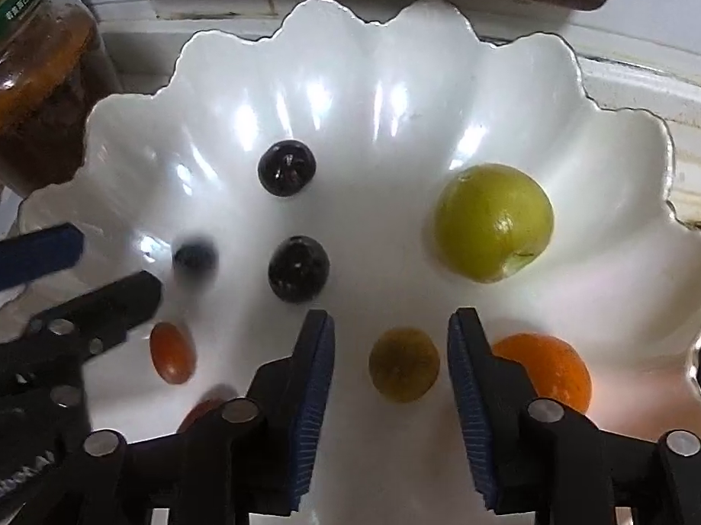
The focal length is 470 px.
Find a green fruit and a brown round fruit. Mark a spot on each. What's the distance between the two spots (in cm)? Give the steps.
Green fruit: pixel (491, 212), depth ≈ 17.3 cm
Brown round fruit: pixel (403, 364), depth ≈ 16.4 cm
Difference in the image plane ≈ 6.4 cm
Depth difference = 17.3 - 16.4 = 0.9 cm
Total distance = √(difference in the image plane² + depth difference²) = √(6.4² + 0.9²) = 6.5 cm
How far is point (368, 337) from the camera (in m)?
0.19
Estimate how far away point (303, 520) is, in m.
0.15
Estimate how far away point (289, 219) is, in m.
0.23
